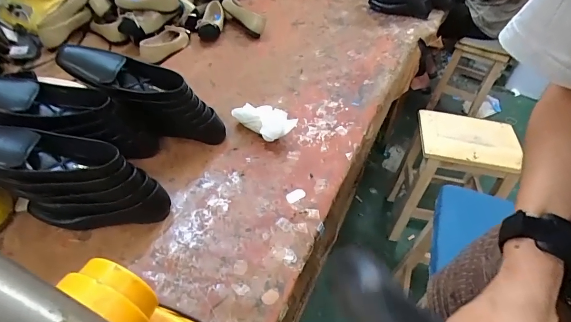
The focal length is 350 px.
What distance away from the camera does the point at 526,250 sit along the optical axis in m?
0.266

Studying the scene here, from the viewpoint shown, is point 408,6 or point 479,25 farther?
point 479,25

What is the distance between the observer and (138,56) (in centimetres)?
110.4

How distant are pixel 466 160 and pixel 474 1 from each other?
0.862 m

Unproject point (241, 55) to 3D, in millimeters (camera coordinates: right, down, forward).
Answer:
(-133, -314, 1053)

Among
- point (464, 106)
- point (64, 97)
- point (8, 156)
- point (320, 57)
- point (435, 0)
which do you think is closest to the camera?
point (8, 156)

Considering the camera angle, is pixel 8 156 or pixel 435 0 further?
pixel 435 0

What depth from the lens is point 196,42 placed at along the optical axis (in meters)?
1.106

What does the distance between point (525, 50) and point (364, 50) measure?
2.783 ft

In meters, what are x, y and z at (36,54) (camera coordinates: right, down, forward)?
(-0.759, -0.325, 1.073)

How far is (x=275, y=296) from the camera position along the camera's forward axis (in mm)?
561

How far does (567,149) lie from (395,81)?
2.491 ft

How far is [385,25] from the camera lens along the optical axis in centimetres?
124.2

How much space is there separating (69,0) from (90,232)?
2.791 ft

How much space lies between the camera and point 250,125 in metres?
0.809

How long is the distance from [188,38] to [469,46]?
124.6 centimetres

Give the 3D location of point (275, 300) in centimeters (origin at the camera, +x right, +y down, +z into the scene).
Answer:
(-1.6, 22.1, 55.8)

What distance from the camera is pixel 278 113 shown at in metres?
0.768

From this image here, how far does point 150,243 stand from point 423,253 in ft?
2.725

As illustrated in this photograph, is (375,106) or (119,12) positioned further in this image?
(119,12)

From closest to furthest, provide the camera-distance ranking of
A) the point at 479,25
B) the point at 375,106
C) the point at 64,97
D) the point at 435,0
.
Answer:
the point at 64,97
the point at 375,106
the point at 435,0
the point at 479,25

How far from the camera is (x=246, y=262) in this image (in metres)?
0.595

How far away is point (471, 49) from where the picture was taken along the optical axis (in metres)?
1.602
